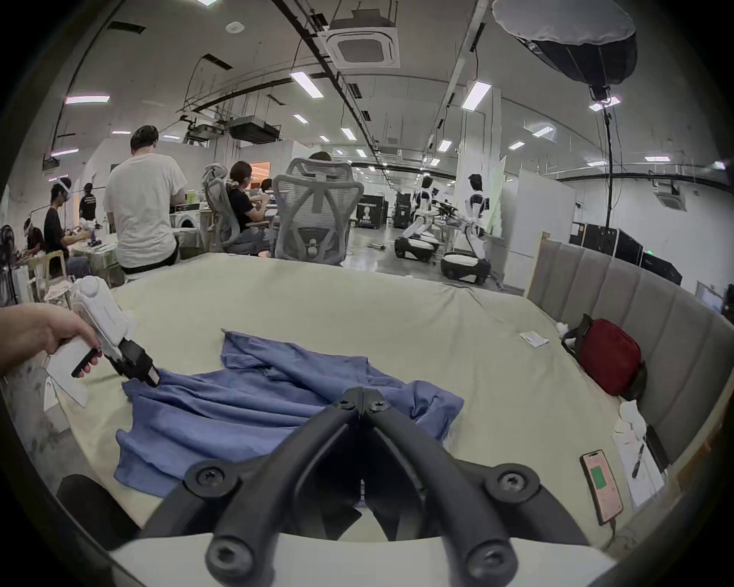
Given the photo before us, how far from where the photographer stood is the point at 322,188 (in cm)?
102.6

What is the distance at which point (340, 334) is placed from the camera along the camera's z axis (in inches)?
20.82

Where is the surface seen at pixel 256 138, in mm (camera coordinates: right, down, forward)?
(-3548, -5004, 5253)

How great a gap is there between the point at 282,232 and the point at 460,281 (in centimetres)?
243.1

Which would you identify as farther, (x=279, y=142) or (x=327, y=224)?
(x=279, y=142)

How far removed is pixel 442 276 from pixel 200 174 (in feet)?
25.551

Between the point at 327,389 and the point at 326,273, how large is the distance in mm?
709

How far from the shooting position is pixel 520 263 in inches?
102.40

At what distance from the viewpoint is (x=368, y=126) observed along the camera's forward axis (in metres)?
6.308

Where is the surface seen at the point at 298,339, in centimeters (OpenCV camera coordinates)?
(-15.9, 10.6, 48.6)

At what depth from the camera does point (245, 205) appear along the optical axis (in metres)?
1.466

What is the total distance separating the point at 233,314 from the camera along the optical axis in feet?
1.773

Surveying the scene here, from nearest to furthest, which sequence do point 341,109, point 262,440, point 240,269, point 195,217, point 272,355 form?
point 262,440 < point 272,355 < point 240,269 < point 195,217 < point 341,109

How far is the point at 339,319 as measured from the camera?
0.601 meters

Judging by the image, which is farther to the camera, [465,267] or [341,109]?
[341,109]

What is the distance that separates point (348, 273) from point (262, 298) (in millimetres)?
451

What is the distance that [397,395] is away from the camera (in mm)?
321

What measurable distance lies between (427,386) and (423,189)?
376.7 cm

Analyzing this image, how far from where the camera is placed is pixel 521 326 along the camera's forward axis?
0.656 meters

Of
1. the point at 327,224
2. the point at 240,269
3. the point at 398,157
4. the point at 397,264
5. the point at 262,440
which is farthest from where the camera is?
the point at 398,157

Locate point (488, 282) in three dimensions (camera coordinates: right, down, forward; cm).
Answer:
(182.3, -16.5, 294.8)

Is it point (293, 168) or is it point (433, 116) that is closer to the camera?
point (293, 168)

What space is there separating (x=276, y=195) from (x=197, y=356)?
38.48 inches
